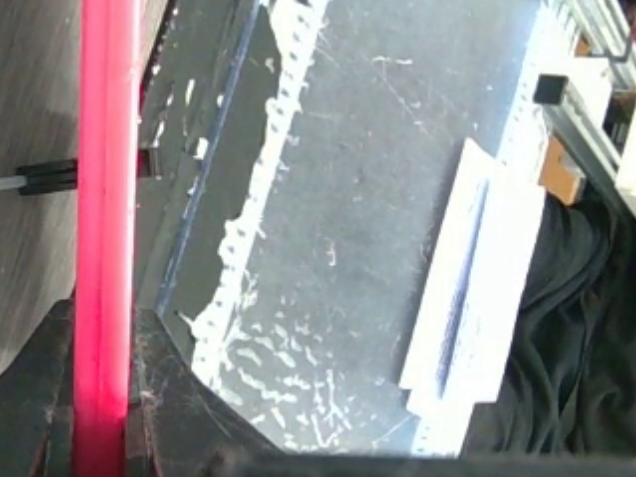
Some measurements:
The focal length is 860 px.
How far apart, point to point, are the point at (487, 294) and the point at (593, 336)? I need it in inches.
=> Best guess: 16.0 inches.
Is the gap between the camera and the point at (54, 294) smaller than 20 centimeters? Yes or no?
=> no
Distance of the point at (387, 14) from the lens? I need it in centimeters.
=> 61.6 centimeters, roughly.
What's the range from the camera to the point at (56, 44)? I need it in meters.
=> Close to 0.367 meters.
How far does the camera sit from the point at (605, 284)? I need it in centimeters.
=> Depth: 122.2 centimeters.
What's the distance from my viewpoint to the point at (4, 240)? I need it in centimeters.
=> It's roughly 36.3 centimeters from the lens.
